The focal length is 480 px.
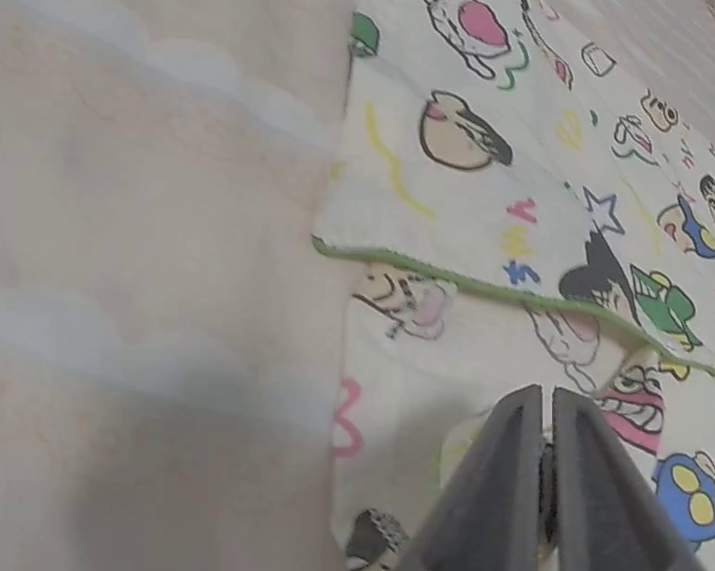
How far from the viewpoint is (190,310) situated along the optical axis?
0.381 feet

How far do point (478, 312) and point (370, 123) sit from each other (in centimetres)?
6.7

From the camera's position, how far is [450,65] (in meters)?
0.182

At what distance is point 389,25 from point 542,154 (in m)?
0.083

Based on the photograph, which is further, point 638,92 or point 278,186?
point 638,92

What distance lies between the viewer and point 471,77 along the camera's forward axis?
0.182 metres

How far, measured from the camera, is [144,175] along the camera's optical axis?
120mm

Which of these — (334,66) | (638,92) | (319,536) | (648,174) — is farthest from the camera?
(638,92)

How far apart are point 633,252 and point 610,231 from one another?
0.017m

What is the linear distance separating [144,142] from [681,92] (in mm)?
432

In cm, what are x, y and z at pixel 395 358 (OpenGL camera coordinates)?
(1.0, -2.0, -13.3)

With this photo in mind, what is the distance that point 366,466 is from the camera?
0.120 m

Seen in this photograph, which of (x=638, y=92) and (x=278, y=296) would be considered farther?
(x=638, y=92)

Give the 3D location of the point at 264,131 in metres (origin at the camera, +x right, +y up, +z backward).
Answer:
(-0.028, 0.043, -0.138)

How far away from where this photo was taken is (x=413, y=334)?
137 millimetres

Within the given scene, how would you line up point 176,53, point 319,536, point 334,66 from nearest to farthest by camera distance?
point 319,536 < point 176,53 < point 334,66

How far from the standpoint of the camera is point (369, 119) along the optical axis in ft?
0.480

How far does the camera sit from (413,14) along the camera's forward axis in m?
0.186

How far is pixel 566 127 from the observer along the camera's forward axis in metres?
0.199

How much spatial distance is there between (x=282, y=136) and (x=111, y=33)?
5.8 centimetres

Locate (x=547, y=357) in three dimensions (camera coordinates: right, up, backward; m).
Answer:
(0.061, -0.026, -0.154)

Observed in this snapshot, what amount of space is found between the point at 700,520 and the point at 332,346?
156mm

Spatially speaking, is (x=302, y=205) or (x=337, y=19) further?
(x=337, y=19)
